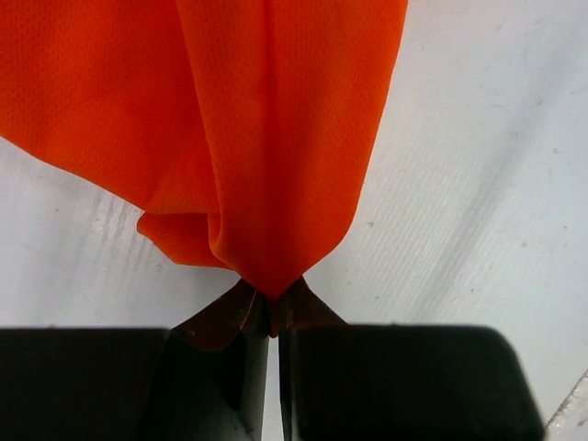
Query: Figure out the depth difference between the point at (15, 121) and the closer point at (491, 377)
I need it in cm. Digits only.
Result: 7.5
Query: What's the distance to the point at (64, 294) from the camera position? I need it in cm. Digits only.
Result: 14.2
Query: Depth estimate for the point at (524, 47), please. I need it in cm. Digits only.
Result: 14.9
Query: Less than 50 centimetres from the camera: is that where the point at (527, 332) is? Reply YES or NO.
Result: YES
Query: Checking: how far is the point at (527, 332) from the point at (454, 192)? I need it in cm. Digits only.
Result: 10.9
